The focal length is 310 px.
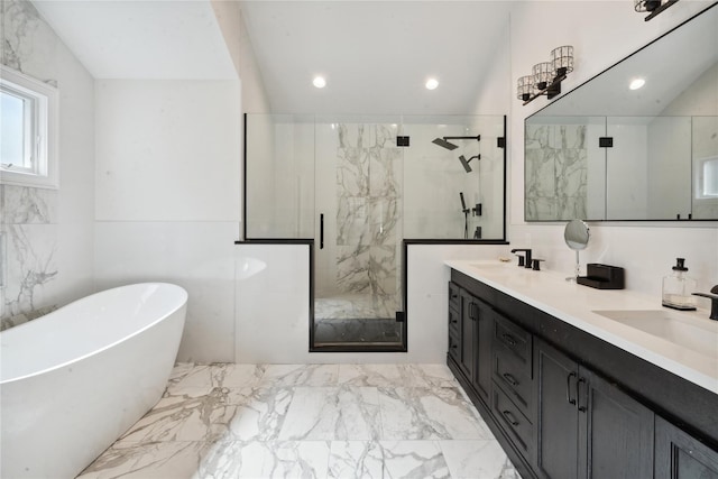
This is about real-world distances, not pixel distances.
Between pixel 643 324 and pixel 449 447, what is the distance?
3.61 feet

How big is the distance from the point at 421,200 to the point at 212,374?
2305 mm

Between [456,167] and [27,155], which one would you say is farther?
[456,167]

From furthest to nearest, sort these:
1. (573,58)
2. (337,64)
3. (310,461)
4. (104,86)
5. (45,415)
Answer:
(337,64) > (104,86) > (573,58) > (310,461) > (45,415)

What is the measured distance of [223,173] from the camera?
2625 millimetres

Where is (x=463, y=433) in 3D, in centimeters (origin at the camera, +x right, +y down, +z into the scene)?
(59, 110, 176)

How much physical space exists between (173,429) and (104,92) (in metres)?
2.63

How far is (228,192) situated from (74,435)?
5.84ft

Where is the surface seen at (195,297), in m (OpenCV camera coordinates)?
(-1.38, 0.49, 2.63)

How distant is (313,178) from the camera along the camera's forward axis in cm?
291

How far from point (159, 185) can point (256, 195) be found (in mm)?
768

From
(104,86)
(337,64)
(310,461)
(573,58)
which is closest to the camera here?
(310,461)

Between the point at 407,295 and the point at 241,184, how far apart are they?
171cm

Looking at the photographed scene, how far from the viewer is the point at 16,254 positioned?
6.56 ft

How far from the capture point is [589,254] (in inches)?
69.1

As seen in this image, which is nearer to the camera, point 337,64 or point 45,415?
point 45,415

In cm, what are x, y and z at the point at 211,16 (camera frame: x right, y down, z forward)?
(-102, -154, 216)

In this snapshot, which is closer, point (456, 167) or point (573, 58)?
point (573, 58)

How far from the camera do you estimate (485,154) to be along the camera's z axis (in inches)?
114

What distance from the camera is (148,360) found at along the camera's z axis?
176 centimetres

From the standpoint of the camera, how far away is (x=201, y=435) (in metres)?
1.74

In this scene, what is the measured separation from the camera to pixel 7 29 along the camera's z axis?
1928 mm

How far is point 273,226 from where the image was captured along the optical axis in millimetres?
2812
